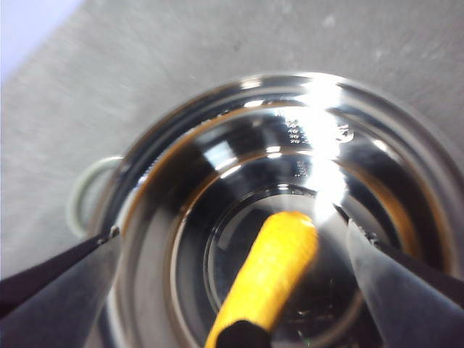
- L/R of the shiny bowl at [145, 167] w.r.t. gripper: left
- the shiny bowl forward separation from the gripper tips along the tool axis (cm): 11
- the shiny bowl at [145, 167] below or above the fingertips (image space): above
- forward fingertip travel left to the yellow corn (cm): 7
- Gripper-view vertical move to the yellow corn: down
